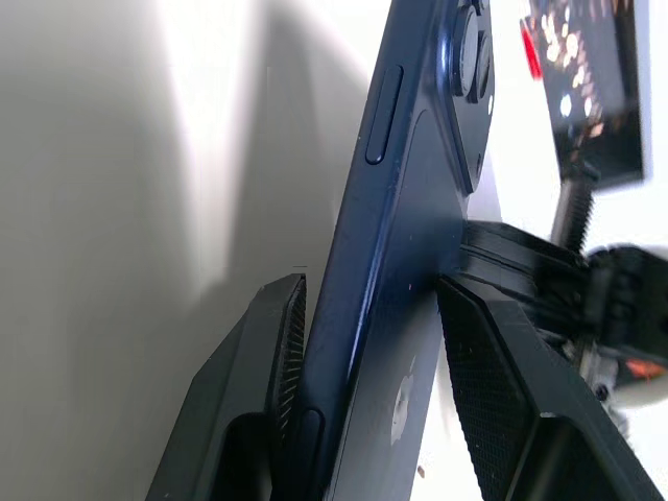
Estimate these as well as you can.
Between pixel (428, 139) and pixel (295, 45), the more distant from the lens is pixel (295, 45).
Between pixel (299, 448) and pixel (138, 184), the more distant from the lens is pixel (138, 184).
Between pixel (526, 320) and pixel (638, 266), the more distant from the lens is pixel (638, 266).
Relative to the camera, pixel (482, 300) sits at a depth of 81 mm.
